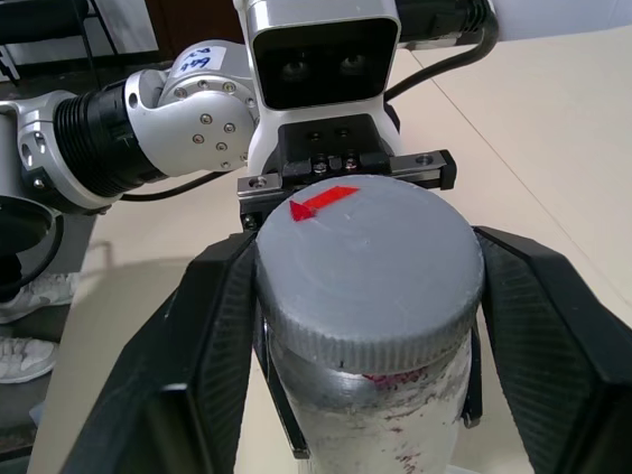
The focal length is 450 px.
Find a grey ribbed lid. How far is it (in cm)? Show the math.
Location: (372, 282)
Edges: (258, 275), (482, 275)
Span in pixels = 482 - 258 = 224 px
Real span ≈ 4.4 cm
Depth = focal length * real span / span in pixels = 450 * 4.4 / 224 = 8.8 cm
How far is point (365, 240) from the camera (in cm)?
9.2
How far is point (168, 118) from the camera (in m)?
0.216
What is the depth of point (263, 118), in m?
0.163
